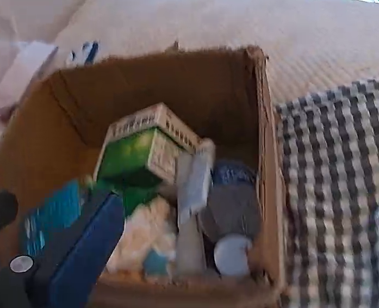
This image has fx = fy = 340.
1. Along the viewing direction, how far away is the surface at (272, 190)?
~23.3 cm
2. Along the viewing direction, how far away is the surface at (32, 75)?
~60.8 cm
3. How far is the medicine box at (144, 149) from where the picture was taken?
~32.7 cm
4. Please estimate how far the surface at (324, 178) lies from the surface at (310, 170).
~2.0 cm
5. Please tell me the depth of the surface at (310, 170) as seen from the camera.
~35.1 cm
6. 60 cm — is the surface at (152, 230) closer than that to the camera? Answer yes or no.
yes
